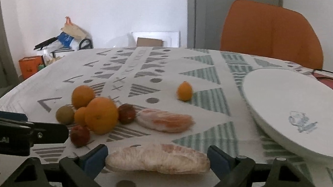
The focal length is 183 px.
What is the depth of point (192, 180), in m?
0.154
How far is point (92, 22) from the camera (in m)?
1.683
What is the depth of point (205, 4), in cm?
139.0
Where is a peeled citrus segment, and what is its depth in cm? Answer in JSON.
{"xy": [157, 161], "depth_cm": 12.7}
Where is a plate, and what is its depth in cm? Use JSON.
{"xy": [275, 98], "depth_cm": 23.9}
